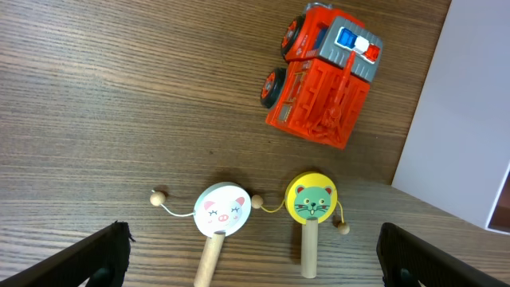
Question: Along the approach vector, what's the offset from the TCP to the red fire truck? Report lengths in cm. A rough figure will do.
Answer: roughly 8cm

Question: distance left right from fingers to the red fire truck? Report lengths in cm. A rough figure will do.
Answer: 4cm to the right

